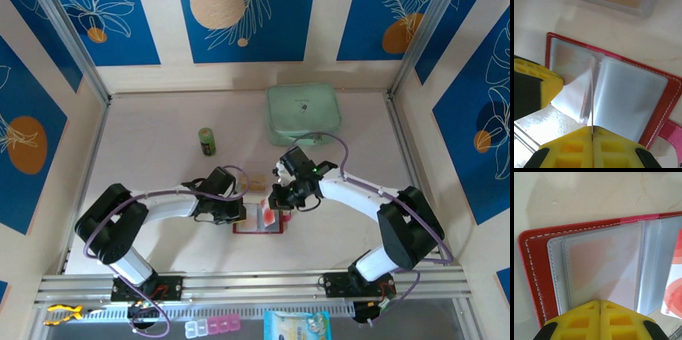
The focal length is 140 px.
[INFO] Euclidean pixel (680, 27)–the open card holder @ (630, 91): 6.4cm
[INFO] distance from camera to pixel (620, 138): 7.3cm
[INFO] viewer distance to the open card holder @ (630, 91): 13.1cm
